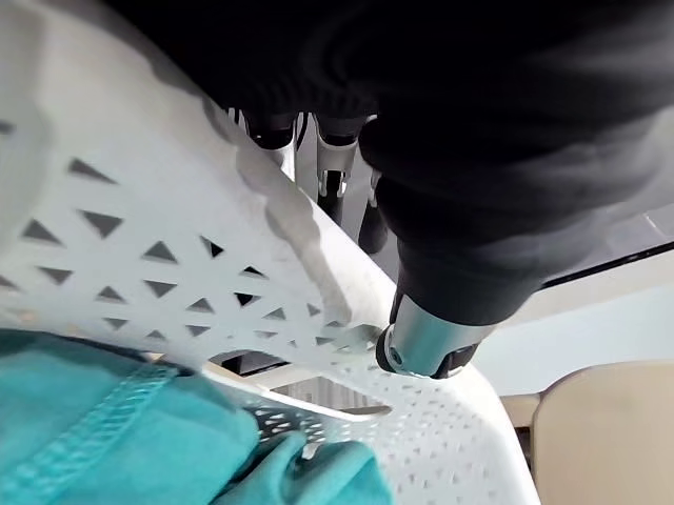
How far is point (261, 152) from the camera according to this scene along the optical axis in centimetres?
7.8

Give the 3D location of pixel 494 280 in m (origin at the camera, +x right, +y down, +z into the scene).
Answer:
(0.032, 0.004, 0.069)

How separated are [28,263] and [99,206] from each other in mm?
29

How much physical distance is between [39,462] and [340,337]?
0.094m

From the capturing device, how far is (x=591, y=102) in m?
0.049

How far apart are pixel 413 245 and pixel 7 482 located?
4.91 inches

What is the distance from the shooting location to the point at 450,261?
69 millimetres

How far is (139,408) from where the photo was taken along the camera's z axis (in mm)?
102

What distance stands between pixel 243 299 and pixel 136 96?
0.059m

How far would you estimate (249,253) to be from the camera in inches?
3.36

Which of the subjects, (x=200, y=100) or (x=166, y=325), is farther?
(x=166, y=325)

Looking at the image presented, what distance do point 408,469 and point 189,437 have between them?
13.6 centimetres

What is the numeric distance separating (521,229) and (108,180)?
0.085m

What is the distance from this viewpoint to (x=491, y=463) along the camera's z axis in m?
0.178

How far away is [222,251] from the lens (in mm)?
85

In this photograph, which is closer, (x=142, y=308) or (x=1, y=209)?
(x=1, y=209)

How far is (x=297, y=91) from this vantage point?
70mm

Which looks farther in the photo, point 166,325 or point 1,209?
point 166,325

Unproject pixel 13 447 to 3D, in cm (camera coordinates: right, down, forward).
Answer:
(-9.4, 5.2, 8.8)

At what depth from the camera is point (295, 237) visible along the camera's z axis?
0.088 m

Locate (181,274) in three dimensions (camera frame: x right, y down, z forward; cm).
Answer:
(-4.5, 0.3, 8.8)
